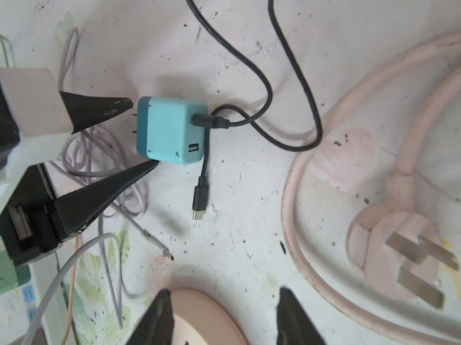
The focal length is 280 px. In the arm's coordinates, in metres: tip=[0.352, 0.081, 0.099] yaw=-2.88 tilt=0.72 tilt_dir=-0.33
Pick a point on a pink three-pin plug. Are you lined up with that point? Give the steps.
Pink three-pin plug: at (393, 257)
Going straight down, the gripper lands at: (307, 223)
Offset right in the picture ≈ 0.045 m
Offset up in the picture ≈ 0.003 m
Picture right, in the arm's axes = (cos(yaw), sin(yaw)) = (cos(-2.88), sin(-2.88)) = (-0.966, -0.259)
Picture up, in the arm's axes = (-sin(yaw), cos(yaw)) = (0.259, -0.966)
Move = offset right · picture right + offset up · picture up = 0.045 · (-0.966, -0.259) + 0.003 · (0.259, -0.966) = (-0.043, -0.015) m
Goal = tip + move = (0.352, 0.081) + (-0.043, -0.015) = (0.309, 0.066) m
Distance to move = √((-0.043)² + (-0.015)²) = 0.046 m
Lined up (within 0.02 m)? 0.046 ≥ 0.02, so no
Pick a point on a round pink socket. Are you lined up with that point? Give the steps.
Round pink socket: at (212, 331)
Going straight down, the gripper lands at: (307, 223)
Offset right in the picture ≈ -0.055 m
Offset up in the picture ≈ -0.074 m
Picture right, in the arm's axes = (cos(yaw), sin(yaw)) = (cos(-2.88), sin(-2.88)) = (-0.966, -0.259)
Picture up, in the arm's axes = (-sin(yaw), cos(yaw)) = (0.259, -0.966)
Move = offset right · picture right + offset up · picture up = -0.055 · (-0.966, -0.259) + (-0.074) · (0.259, -0.966) = (0.034, 0.086) m
Goal = tip + move = (0.352, 0.081) + (0.034, 0.086) = (0.386, 0.167) m
Distance to move = √(0.034² + 0.086²) = 0.092 m
Lined up (within 0.02 m)? 0.092 ≥ 0.02, so no
